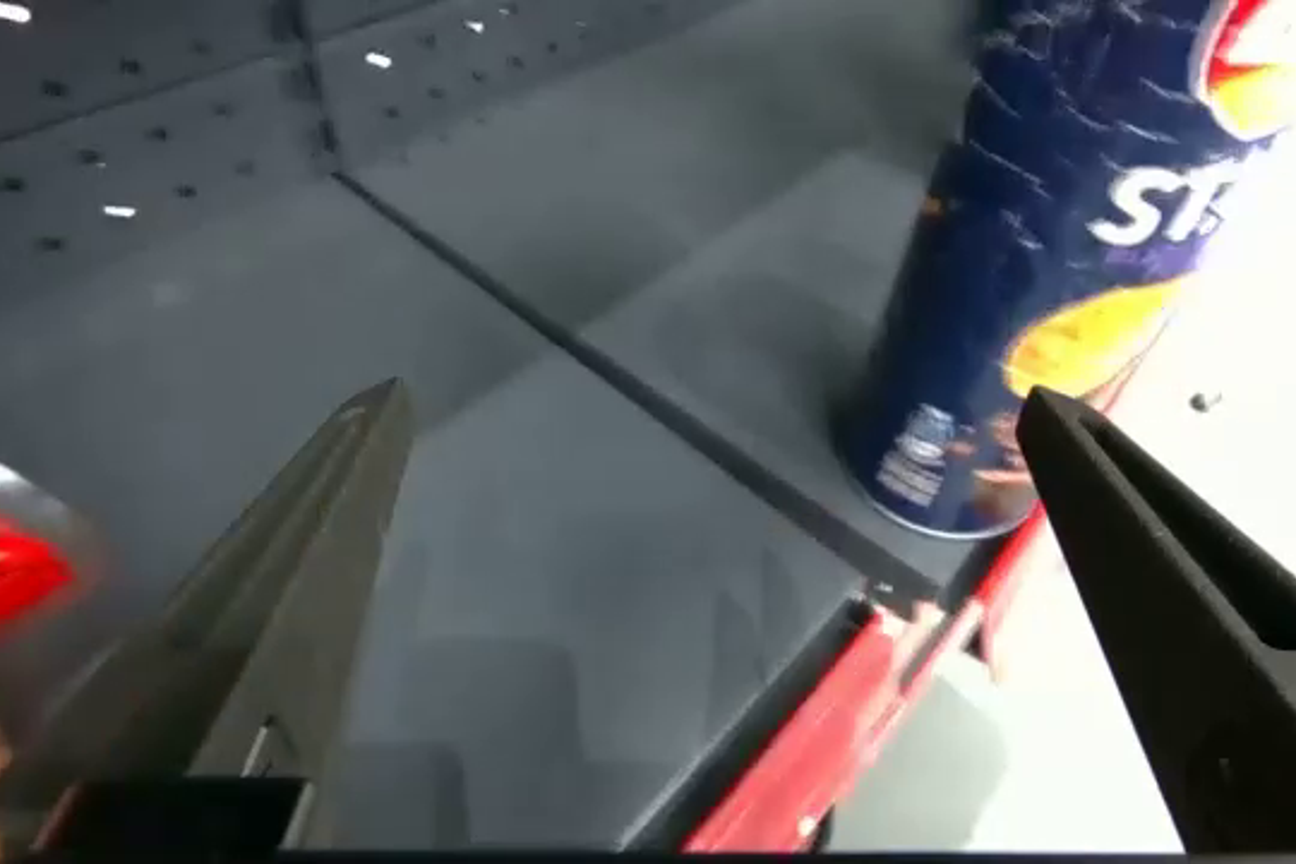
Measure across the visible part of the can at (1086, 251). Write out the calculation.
Actual span ≈ 6.2 cm
Edges: (939, 163), (1170, 301)
Span in the image = √((1170 - 939)² + (301 - 163)²) = 269 px
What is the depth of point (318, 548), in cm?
9.3
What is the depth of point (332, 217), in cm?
32.7
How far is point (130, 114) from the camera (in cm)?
27.9
